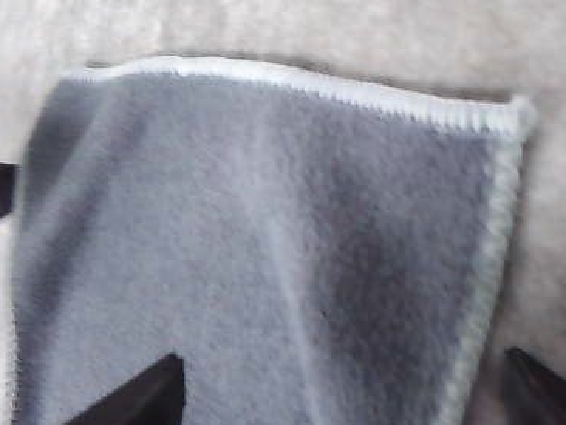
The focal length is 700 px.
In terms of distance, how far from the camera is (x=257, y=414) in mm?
183

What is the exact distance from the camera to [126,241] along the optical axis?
0.25 m

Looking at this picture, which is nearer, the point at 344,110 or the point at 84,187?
the point at 344,110

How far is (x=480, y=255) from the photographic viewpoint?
130 millimetres

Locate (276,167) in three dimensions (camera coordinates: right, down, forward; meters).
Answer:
(-0.002, -0.011, 0.178)

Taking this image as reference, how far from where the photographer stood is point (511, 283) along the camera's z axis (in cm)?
12.5

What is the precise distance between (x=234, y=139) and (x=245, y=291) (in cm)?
4.3

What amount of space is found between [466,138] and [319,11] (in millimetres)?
61

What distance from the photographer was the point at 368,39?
0.524ft

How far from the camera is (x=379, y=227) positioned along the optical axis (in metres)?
0.15

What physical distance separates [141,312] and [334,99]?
0.11 meters

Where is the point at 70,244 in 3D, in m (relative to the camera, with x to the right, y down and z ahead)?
(-0.081, 0.012, 0.279)

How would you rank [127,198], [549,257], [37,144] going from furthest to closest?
[37,144], [127,198], [549,257]

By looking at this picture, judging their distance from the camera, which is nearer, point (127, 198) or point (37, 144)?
point (127, 198)

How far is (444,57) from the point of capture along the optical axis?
0.14 metres

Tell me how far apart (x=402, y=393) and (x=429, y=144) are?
0.05 meters

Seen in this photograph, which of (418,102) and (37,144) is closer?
(418,102)

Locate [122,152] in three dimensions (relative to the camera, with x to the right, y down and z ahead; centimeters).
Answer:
(-5.8, -2.2, 25.9)

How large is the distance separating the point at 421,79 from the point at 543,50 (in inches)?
1.16

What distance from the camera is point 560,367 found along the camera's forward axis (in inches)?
4.55

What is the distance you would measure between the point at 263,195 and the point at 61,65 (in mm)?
176

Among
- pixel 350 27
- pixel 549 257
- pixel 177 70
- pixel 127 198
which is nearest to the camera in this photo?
pixel 549 257

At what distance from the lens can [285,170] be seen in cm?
17.4
